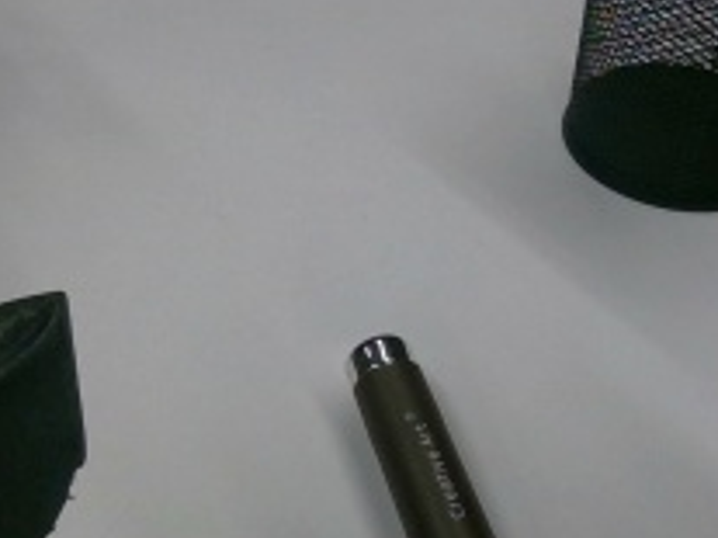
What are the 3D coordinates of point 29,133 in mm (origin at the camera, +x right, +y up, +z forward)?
(-133, 55, 308)

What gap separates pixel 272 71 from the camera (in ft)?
1.082

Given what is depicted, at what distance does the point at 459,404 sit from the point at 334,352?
0.132ft

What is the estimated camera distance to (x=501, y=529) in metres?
0.184

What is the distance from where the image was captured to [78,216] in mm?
272

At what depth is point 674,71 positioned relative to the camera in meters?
0.222

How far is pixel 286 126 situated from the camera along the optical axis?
301mm

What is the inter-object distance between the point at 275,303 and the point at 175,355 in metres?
0.034

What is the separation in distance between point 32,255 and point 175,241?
4.9 centimetres

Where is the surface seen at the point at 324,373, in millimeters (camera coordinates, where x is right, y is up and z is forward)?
(-10, -30, 219)

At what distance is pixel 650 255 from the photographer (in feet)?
0.795

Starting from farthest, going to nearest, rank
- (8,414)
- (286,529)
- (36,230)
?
1. (36,230)
2. (286,529)
3. (8,414)

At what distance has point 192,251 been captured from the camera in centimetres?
25.6

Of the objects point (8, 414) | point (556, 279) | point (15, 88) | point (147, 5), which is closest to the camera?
point (8, 414)

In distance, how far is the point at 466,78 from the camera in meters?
0.317

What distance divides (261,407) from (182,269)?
2.50 inches

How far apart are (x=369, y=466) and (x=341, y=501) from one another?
12 mm

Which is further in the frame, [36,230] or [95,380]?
[36,230]

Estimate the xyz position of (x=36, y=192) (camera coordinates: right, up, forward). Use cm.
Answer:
(-12.0, 2.8, 28.3)

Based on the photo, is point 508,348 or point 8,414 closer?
point 8,414

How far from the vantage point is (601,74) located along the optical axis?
0.245m

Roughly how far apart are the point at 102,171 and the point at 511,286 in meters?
0.160

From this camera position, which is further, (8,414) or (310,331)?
(310,331)
